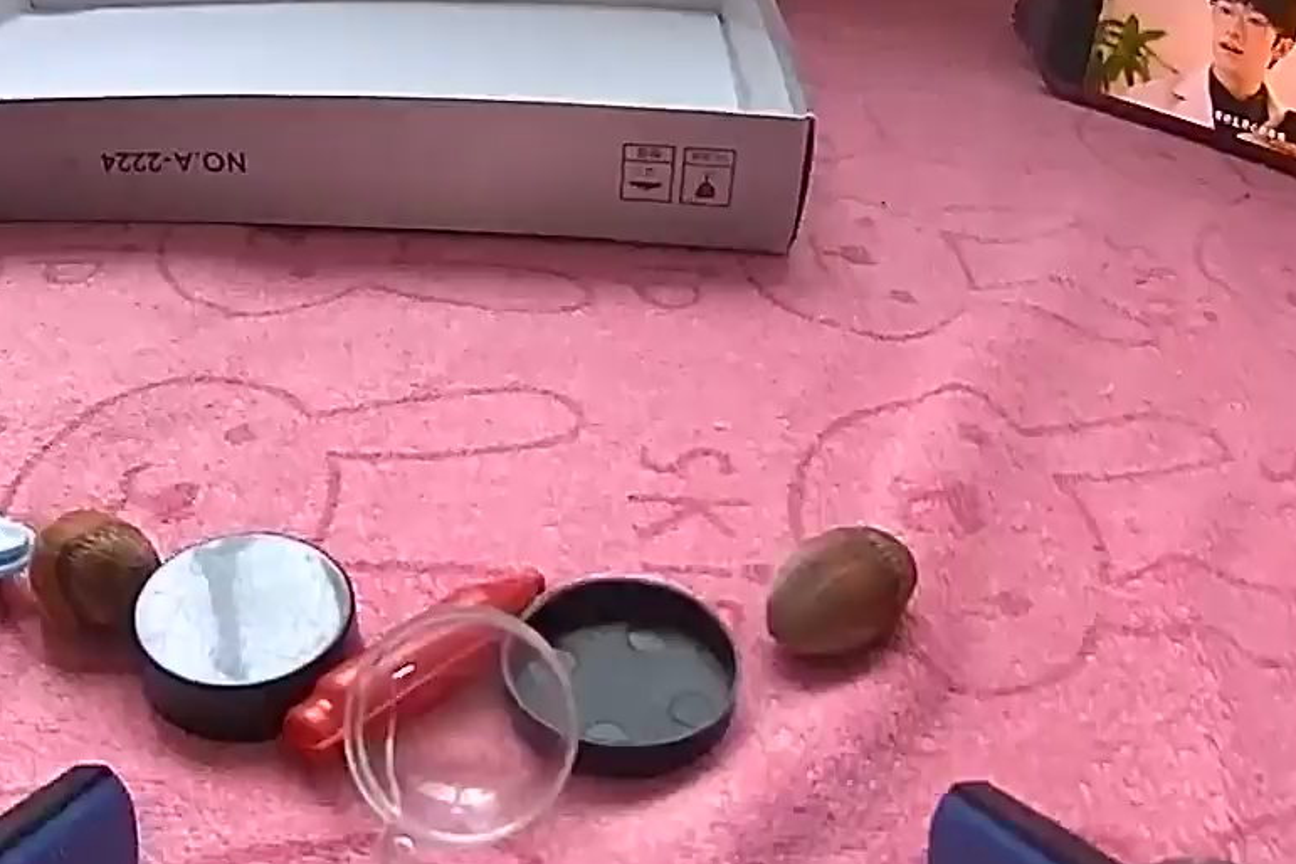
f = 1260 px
(1) How much jaw opening does the brown nut seen at (832, 600) require? Use centimetres.
Solution: 2.2
(2) What's the straight distance from the pink cloth seen at (1291, 570) over to the brown nut seen at (832, 600)? Use centimetres.
Solution: 10.1
